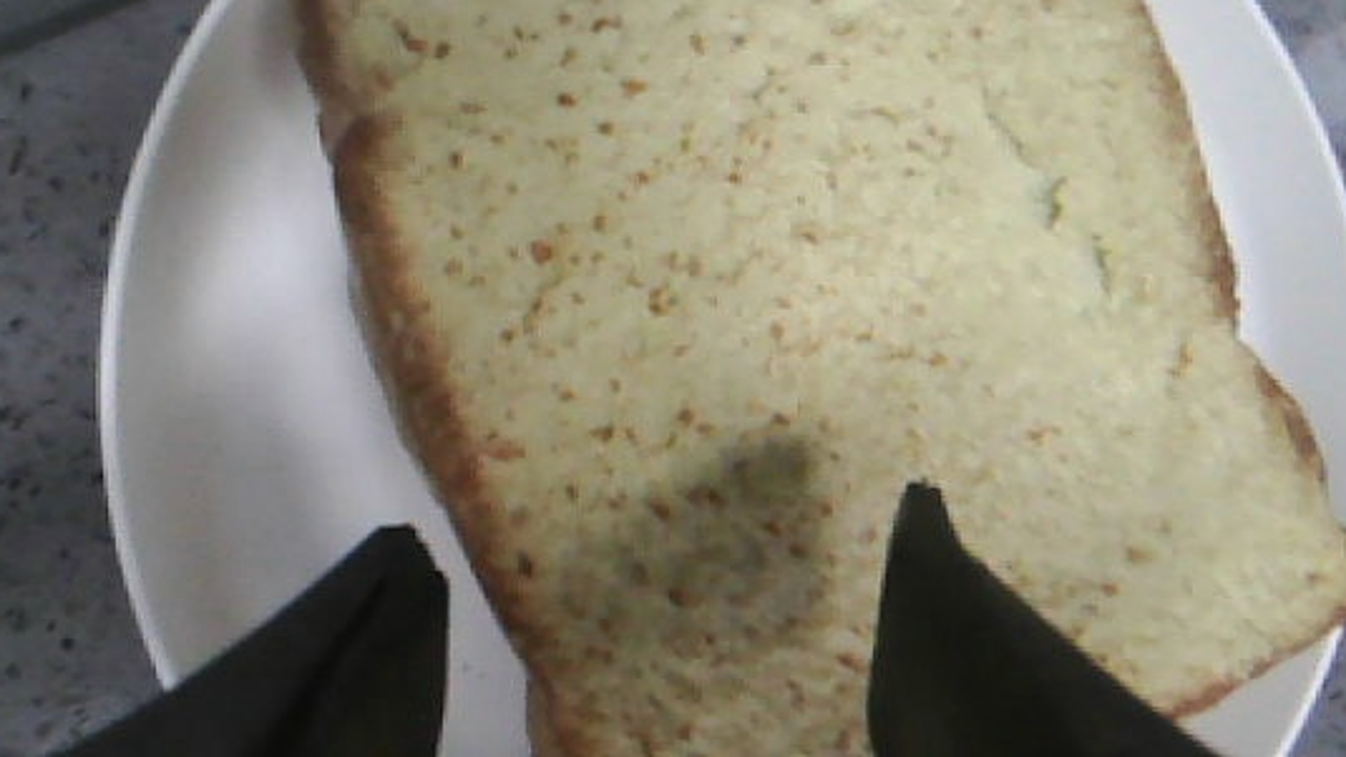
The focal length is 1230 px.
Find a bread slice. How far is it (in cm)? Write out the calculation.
Location: (758, 139)
Endpoints: (420, 459), (1191, 139)
Apparent span = √((1191 − 420)² + (459 − 139)²) = 835 px
Actual span ≈ 11.0 cm
Depth = focal length × actual span / apparent span = 1230 × 11.0 / 835 = 16.2 cm
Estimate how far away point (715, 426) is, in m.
0.15
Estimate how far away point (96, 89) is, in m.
0.17
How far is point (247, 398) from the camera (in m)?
0.16
